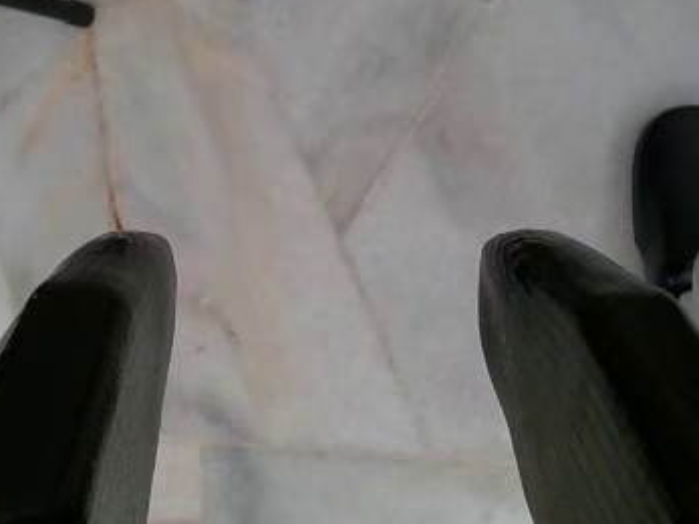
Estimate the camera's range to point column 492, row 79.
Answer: 24.1 in
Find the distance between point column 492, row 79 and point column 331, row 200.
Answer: 6.0 in
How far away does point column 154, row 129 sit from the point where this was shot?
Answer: 26.6 in
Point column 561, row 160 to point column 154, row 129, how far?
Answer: 12.9 in
